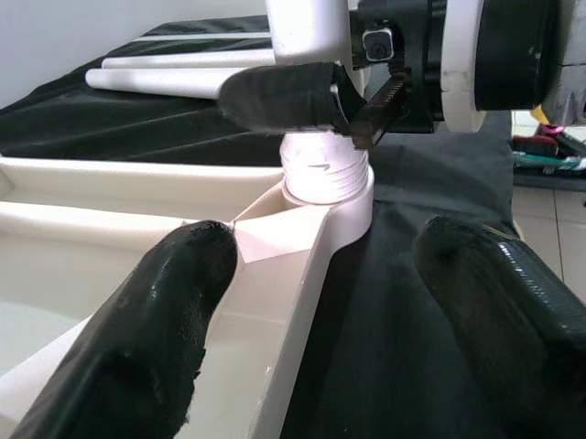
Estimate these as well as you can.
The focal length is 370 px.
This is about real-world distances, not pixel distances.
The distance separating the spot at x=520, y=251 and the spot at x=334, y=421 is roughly 5in.
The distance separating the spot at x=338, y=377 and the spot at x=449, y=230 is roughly 5in.
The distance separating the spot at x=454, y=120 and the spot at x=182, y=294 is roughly 5in.
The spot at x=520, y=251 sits 3in from the camera.
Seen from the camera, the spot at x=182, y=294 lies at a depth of 3in.
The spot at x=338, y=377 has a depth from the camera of 7in.
